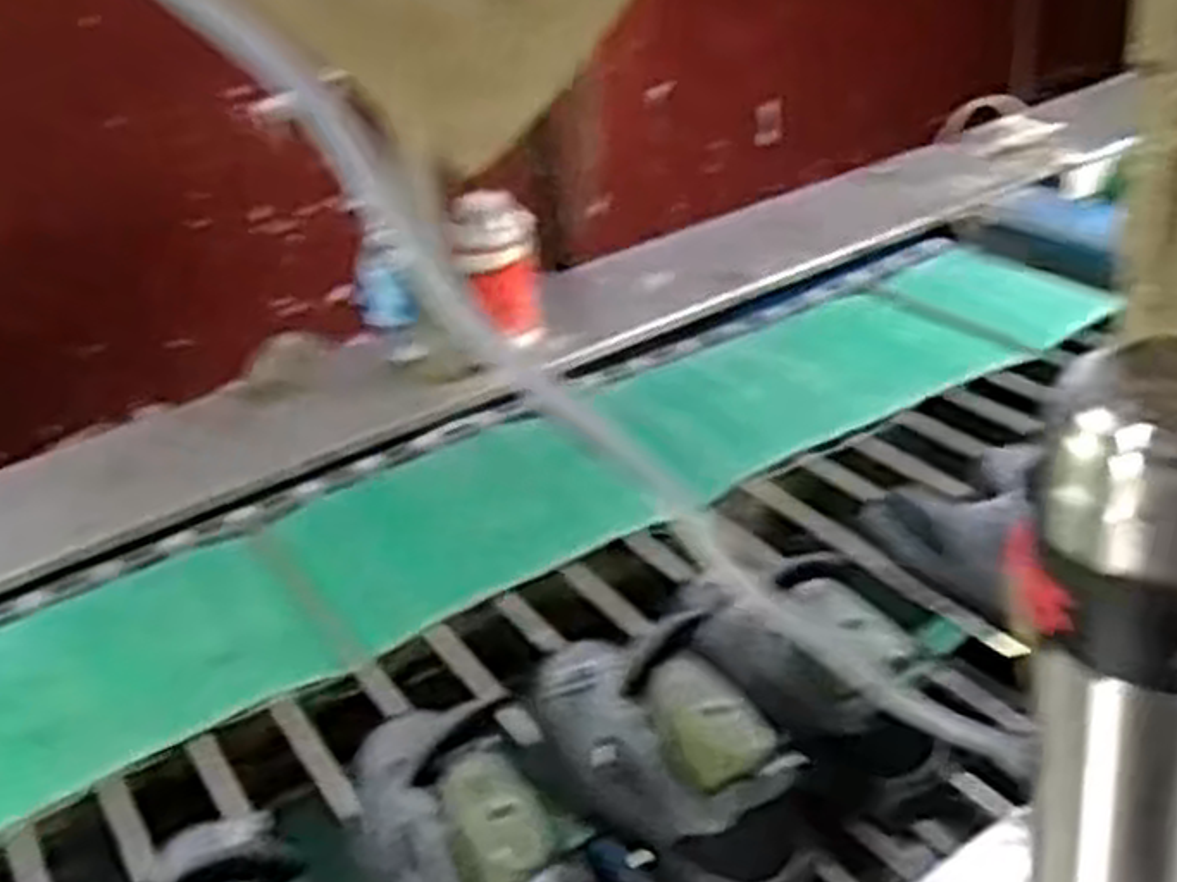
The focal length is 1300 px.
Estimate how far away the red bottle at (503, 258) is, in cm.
145.1
